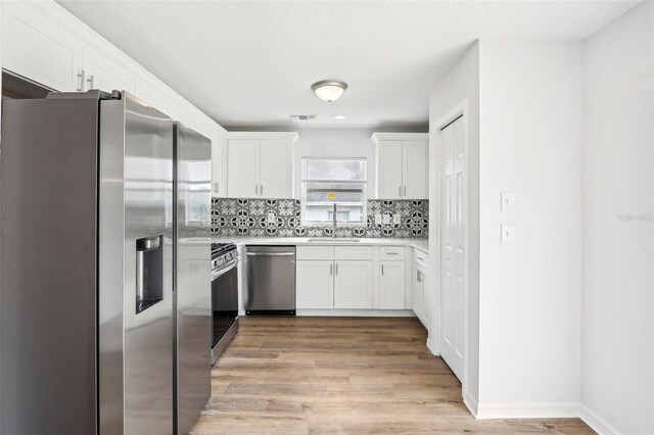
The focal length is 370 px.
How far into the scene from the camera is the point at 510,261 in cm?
236

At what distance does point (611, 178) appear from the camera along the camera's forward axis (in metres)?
2.14

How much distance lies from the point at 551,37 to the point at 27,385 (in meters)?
3.23

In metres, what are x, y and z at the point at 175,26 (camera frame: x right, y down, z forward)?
(-0.91, -1.15, 2.24)

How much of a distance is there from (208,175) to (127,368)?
3.95 feet

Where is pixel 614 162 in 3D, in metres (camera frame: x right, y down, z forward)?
(1.63, -0.31, 2.12)

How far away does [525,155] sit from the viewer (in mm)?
2361

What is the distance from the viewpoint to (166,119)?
1.77 m

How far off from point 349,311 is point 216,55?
315 centimetres

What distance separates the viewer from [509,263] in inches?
92.9

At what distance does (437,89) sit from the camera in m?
3.22

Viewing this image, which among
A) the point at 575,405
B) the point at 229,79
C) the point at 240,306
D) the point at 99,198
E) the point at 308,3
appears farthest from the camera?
the point at 240,306

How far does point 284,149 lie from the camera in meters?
4.80

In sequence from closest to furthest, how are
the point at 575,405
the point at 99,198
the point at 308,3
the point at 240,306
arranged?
the point at 99,198, the point at 308,3, the point at 575,405, the point at 240,306

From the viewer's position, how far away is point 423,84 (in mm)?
3254

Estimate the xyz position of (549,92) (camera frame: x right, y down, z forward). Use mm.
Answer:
(1411, -795, 2373)

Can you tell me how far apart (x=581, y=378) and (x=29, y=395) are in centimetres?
294

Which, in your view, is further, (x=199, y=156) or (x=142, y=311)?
(x=199, y=156)

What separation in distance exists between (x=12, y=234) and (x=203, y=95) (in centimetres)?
256

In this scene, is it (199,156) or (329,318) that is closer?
(199,156)

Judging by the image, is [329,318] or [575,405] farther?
[329,318]

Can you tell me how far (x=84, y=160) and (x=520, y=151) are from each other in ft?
7.71

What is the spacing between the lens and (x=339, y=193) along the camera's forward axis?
5.23 m
